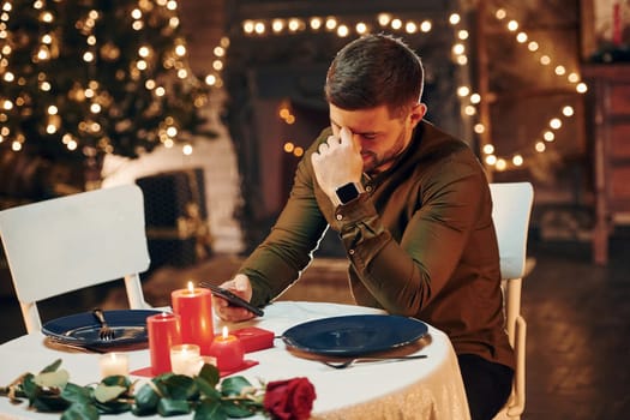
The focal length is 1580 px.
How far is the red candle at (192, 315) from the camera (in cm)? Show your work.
Edges: (197, 287), (202, 355)
Physical size: about 12.3 cm
Apparent size = sqrt((202 - 197)^2 + (355 - 287)^2) = 68 px
Distance = focal length * physical size / apparent size = 1580 * 12.3 / 68 = 285.8 cm
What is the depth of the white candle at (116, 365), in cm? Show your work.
Edges: (99, 365), (129, 365)
Physical size: about 5.1 cm
Apparent size = 129 - 99 = 30 px
Distance = focal length * physical size / apparent size = 1580 * 5.1 / 30 = 268.6 cm
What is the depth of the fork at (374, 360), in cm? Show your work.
Edges: (326, 366), (427, 356)
Physical size: about 17.8 cm
Apparent size = sqrt((427 - 326)^2 + (366 - 356)^2) = 101 px
Distance = focal length * physical size / apparent size = 1580 * 17.8 / 101 = 278.5 cm
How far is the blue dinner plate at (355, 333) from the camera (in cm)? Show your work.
Edges: (283, 341), (428, 330)
Physical size: about 26.5 cm
Apparent size = sqrt((428 - 283)^2 + (341 - 330)^2) = 145 px
Distance = focal length * physical size / apparent size = 1580 * 26.5 / 145 = 288.8 cm
